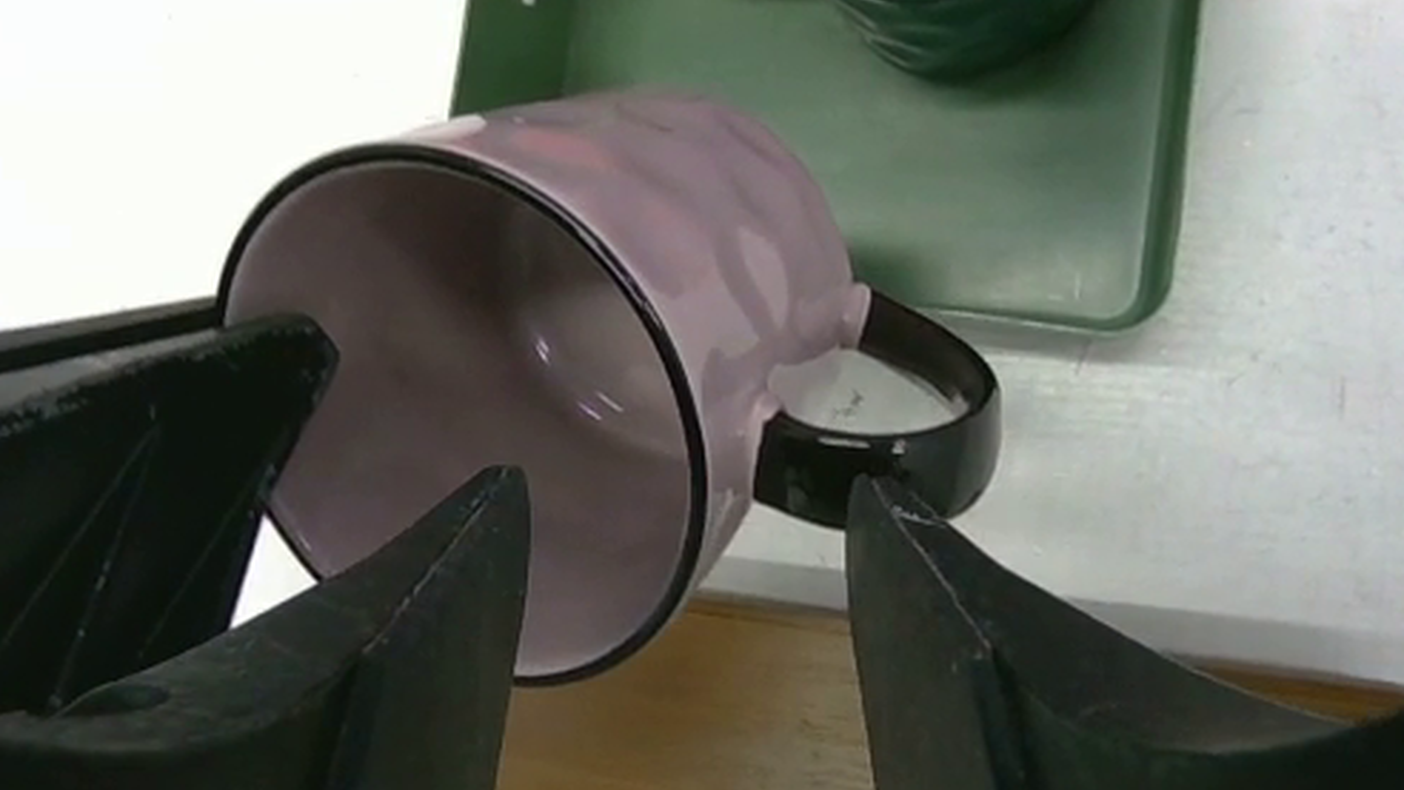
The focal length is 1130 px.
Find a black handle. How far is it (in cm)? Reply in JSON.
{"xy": [809, 463], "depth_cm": 15.7}
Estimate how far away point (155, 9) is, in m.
0.43
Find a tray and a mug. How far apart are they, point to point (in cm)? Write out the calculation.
Tray: at (1011, 192), depth: about 33.0 cm
Mug: at (586, 292), depth: about 22.1 cm
Offset in the image plane: about 11.9 cm
Depth offset = 33.0 - 22.1 = 10.9 cm
Straight-line distance = sqrt(offset in the image plane^2 + depth offset^2) = sqrt(11.9^2 + 10.9^2) = 16.1 cm
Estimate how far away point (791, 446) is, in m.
0.16
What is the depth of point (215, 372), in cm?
17.2
